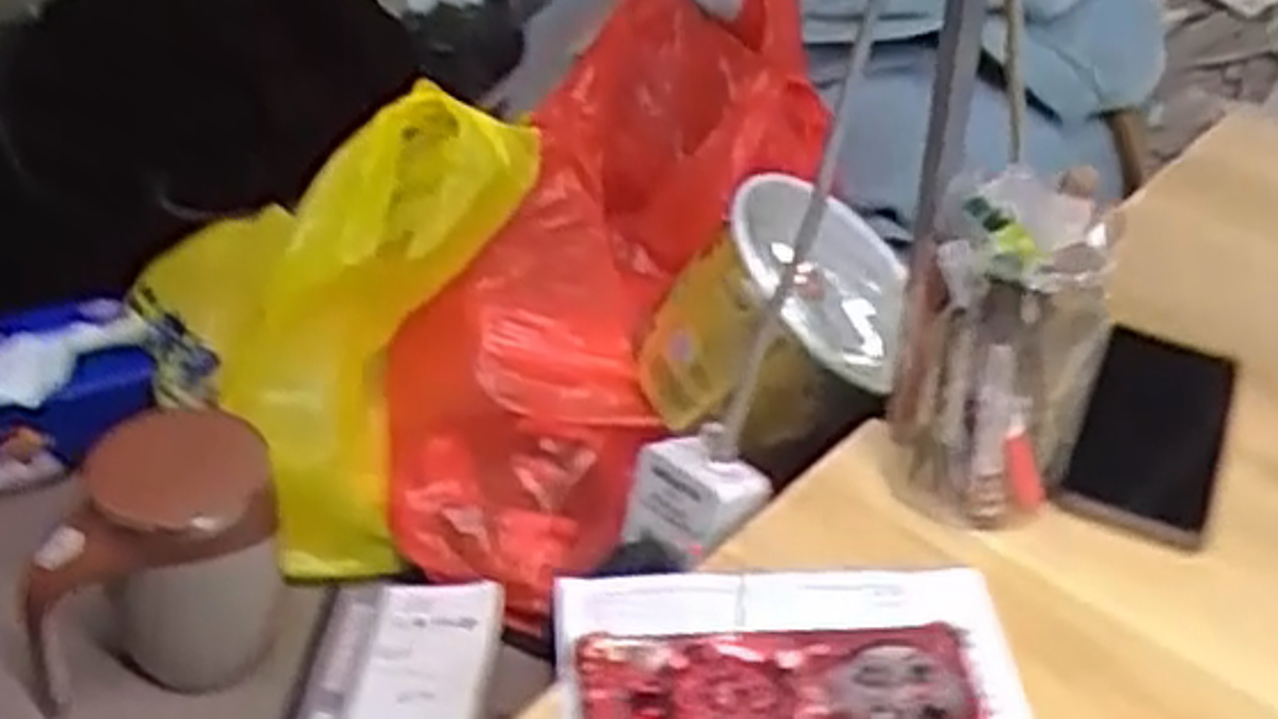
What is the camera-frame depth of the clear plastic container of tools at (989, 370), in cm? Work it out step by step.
Opposite edges: (1080, 168), (980, 528)
True size across the view ≈ 17.5 cm
Apparent size = sqrt((1080 - 980)^2 + (528 - 168)^2) = 374 px
Focal length ≈ 1490 px
Depth = focal length * true size / apparent size = 1490 * 17.5 / 374 = 69.7 cm
